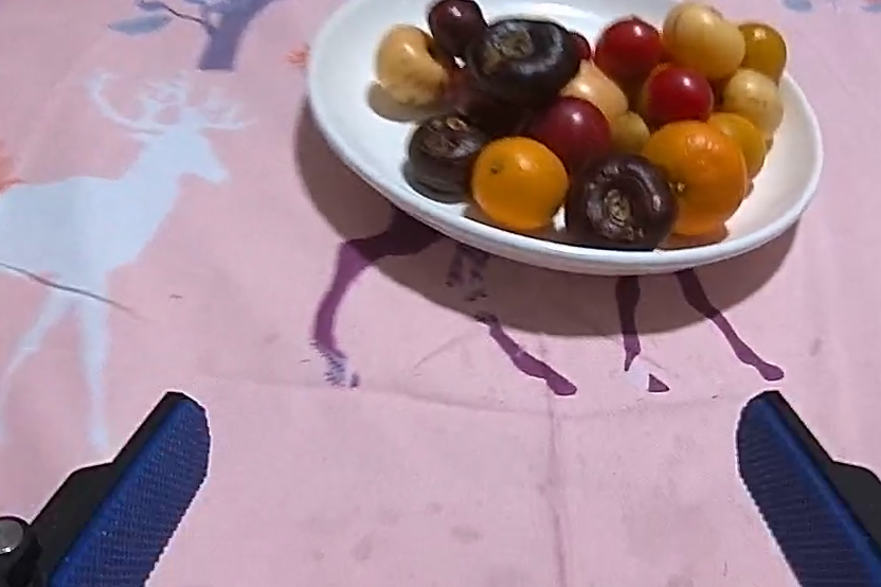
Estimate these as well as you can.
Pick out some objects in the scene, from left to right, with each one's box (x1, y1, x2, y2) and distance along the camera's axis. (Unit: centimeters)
dark brown water chestnut: [406, 113, 491, 198]; 26.2 cm
dark brown water chestnut: [467, 18, 581, 108]; 25.7 cm
orange fruit: [470, 137, 569, 232]; 24.2 cm
red cherry tomato: [526, 96, 612, 174]; 26.5 cm
dark brown water chestnut: [564, 154, 678, 250]; 23.6 cm
red cherry tomato: [593, 17, 664, 86]; 29.5 cm
red cherry tomato: [641, 66, 714, 128]; 28.0 cm
orange fruit: [643, 121, 749, 237]; 24.1 cm
orange fruit: [708, 111, 770, 178]; 28.0 cm
orange fruit: [739, 22, 788, 83]; 31.5 cm

